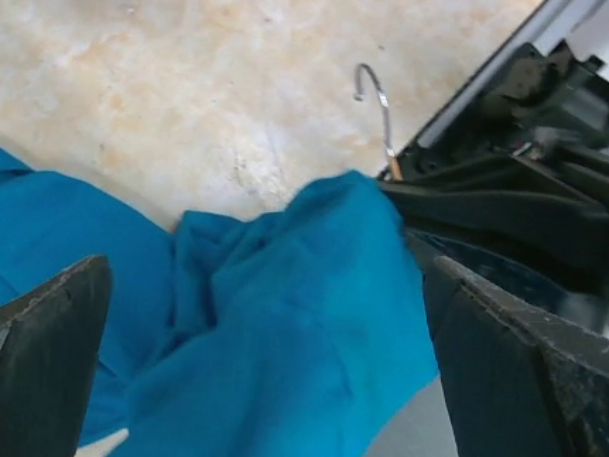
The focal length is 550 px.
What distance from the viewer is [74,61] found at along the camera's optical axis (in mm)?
454

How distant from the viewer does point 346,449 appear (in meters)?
0.236

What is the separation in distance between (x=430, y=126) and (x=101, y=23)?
0.326 metres

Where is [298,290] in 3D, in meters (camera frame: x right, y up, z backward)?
(-0.003, -0.027, -0.245)

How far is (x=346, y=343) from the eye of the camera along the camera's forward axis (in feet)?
0.792

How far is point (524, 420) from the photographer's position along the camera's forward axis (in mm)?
96

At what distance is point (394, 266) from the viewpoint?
267 millimetres

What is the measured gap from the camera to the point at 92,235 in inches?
16.43

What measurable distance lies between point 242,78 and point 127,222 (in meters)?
0.172

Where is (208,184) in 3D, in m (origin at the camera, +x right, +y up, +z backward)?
(-0.085, 0.039, -0.481)

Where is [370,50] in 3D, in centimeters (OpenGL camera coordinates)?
(6.5, 17.7, -54.5)

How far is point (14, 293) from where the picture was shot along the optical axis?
1.336 ft

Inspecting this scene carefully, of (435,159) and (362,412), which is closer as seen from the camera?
(362,412)

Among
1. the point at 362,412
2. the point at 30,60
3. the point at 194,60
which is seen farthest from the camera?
the point at 194,60

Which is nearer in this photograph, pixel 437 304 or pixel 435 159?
pixel 437 304

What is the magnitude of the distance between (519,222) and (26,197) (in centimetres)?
33.8

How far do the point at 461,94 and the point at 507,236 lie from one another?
1.221 feet

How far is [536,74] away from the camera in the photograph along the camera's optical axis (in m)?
0.456

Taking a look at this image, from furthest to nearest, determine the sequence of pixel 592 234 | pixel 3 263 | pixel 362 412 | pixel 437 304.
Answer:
pixel 3 263 → pixel 362 412 → pixel 592 234 → pixel 437 304

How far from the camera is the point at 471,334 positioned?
11.9 cm

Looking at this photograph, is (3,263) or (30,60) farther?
(30,60)

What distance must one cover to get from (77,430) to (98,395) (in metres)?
0.323

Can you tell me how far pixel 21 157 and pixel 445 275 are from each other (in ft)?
1.324
